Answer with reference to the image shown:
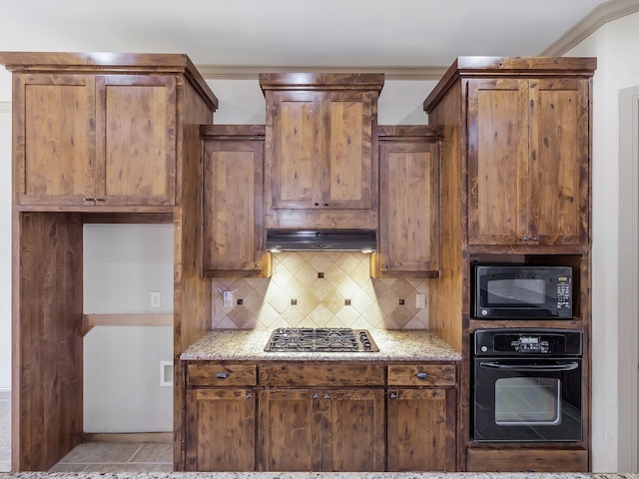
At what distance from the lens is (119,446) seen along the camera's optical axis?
3.01 m

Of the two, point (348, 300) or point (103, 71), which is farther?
point (348, 300)

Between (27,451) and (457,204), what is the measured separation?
2.88 meters

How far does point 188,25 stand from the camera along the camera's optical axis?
8.32ft

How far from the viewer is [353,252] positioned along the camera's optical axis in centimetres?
310

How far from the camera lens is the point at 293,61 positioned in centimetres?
300

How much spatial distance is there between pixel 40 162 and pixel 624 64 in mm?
3331

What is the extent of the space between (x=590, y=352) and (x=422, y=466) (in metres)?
1.16

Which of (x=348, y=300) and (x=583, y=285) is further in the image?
(x=348, y=300)

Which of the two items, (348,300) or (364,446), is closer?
(364,446)

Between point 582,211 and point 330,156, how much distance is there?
4.90 ft

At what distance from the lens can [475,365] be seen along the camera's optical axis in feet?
7.70

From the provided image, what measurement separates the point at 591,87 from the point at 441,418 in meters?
2.08

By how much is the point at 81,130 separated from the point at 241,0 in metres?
1.16

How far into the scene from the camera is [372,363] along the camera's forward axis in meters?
2.39

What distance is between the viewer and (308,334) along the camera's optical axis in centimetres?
289

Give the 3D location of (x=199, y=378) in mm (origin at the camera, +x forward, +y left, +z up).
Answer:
(2383, 696, -806)

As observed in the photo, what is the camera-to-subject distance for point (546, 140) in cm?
233

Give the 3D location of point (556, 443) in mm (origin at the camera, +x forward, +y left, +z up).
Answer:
(2338, -1346, -1159)

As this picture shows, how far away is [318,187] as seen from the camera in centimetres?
262

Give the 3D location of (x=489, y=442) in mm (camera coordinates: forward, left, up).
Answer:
(2342, -968, -1155)
